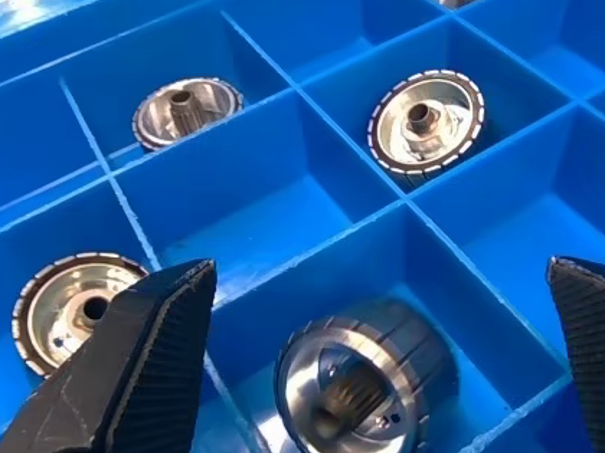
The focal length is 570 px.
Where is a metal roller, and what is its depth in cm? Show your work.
Pixel: (365, 377)
Edge pixels: (284, 424), (452, 362)
Size in pixels = √((452 − 284)² + (424 − 362)²) = 179 px
Real size ≈ 3.9 cm
Depth = focal length × real size / size in pixels = 570 × 3.9 / 179 = 12.4 cm
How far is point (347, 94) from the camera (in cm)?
17.5
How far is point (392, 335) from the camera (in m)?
0.12
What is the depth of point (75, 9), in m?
0.16
